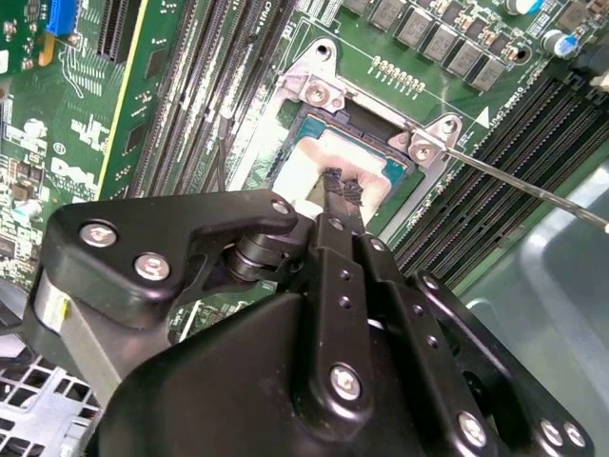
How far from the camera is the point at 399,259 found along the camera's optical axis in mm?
181

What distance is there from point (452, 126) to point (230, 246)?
0.319 ft

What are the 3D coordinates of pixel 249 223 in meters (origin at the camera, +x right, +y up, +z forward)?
(-0.014, 0.001, 0.100)

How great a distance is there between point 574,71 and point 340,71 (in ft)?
0.250

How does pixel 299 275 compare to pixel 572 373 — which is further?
pixel 572 373

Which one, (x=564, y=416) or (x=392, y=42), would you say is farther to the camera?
(x=392, y=42)

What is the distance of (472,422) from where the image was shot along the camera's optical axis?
0.067 metres

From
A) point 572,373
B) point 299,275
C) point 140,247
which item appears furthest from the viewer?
point 572,373

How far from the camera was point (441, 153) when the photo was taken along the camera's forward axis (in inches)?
5.85

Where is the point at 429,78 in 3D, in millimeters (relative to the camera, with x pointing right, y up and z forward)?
(46, 54, 137)

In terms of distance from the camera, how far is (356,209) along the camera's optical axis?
14.5cm

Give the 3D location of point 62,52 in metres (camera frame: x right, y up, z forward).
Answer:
(-0.091, 0.065, 0.140)

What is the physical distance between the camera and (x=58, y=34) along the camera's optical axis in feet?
0.423

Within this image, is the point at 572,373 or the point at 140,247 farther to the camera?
the point at 572,373

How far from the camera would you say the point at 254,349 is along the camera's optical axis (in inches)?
2.66

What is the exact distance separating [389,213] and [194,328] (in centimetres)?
13.2

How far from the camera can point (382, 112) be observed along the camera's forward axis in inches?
5.56

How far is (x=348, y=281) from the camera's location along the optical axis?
0.296ft

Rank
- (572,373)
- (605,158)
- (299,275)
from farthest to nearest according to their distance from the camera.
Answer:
1. (605,158)
2. (572,373)
3. (299,275)

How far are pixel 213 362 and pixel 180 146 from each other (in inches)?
4.51

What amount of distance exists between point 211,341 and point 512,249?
0.518 feet

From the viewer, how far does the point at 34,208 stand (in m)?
0.180

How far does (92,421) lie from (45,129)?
0.181 metres
